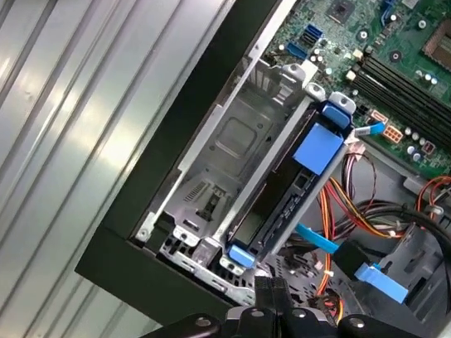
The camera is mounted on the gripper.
Query: To set a sponge in the opposite half of the image from the dark disk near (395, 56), should the robot put it in the right or left half?
Result: Left
Query: If this picture were projected onto a translucent screen, which side would the motherboard near (411, 38) be on for someone watching from behind it: right or left?
Result: Left
Query: Suppose a fan blew on the small chip near (341, 9) from the side that faces away from the centre of the picture. Which way would it get pushed, left or right?
Result: Left
Query: If a marble started at the dark disk and rolled straight toward the left edge of the photo, would it cross the photo's centre line?
Result: Yes
Query: If the small chip near (341, 9) were slid sideways to the nearer side edge of the photo, which edge would it reach, left or right?
Result: Right
